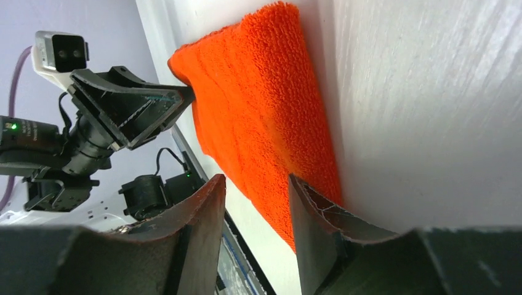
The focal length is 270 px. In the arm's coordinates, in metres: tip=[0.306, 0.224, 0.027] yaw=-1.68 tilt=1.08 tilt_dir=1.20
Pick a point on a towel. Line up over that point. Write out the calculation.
Towel: at (245, 67)
Going straight down, the gripper lands at: (276, 170)
Error right in the image: about -0.024 m
Error up in the image: about 0.055 m
Image right, in the arm's axes = (cos(yaw), sin(yaw)) = (cos(-1.68), sin(-1.68)) = (-0.109, -0.994)
Image up, in the arm's axes = (-sin(yaw), cos(yaw)) = (0.994, -0.109)
Move = error right * image right + error up * image up = -0.024 * (-0.109, -0.994) + 0.055 * (0.994, -0.109) = (0.057, 0.018) m
Target = tip + move = (0.306, 0.224) + (0.057, 0.018) = (0.363, 0.242) m
Distance to move = sqrt(0.057^2 + 0.018^2) = 0.060 m
Already lined up (within 0.02 m)? 0.060 >= 0.02, so no
